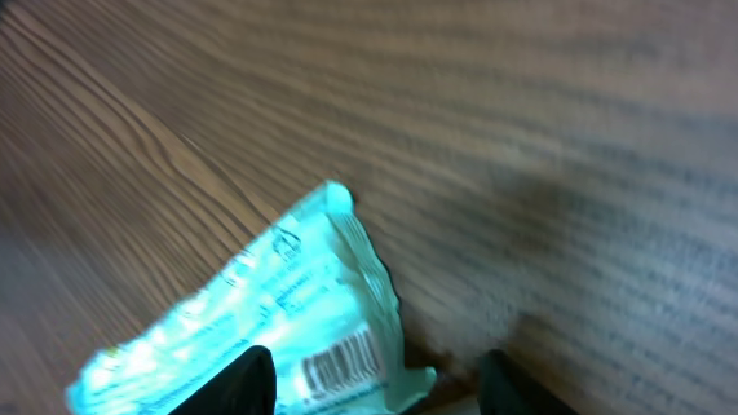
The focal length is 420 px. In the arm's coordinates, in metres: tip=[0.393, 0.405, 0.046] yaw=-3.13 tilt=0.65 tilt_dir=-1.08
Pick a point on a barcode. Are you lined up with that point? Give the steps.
Barcode: pixel (341, 366)
Spot straight below the gripper: (431, 337)
Offset right in the image ≈ -0.023 m
Offset up in the image ≈ -0.007 m
Image right, in the arm's axes = (cos(yaw), sin(yaw)) = (cos(-3.13), sin(-3.13)) = (-1.000, -0.012)
Image up, in the arm's axes = (-sin(yaw), cos(yaw)) = (0.012, -1.000)
Move = offset right * image right + offset up * image up = -0.023 * (-1.000, -0.012) + (-0.007) * (0.012, -1.000) = (0.023, 0.007) m
Target = tip + move = (0.393, 0.405) + (0.023, 0.007) = (0.416, 0.412) m
Distance to move = sqrt(0.023^2 + 0.007^2) = 0.024 m
Lined up (within 0.02 m)? 0.024 >= 0.02, so no
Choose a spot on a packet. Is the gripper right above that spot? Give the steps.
Packet: pixel (299, 299)
Spot straight below the gripper: (431, 337)
Offset right in the image ≈ -0.038 m
Offset up in the image ≈ 0.013 m
Image right, in the arm's axes = (cos(yaw), sin(yaw)) = (cos(-3.13), sin(-3.13)) = (-1.000, -0.012)
Image up, in the arm's axes = (-sin(yaw), cos(yaw)) = (0.012, -1.000)
Move = offset right * image right + offset up * image up = -0.038 * (-1.000, -0.012) + 0.013 * (0.012, -1.000) = (0.038, -0.013) m
Target = tip + move = (0.393, 0.405) + (0.038, -0.013) = (0.431, 0.392) m
Distance to move = sqrt(0.038^2 + (-0.013)^2) = 0.040 m
Lined up (within 0.02 m)? 0.040 >= 0.02, so no
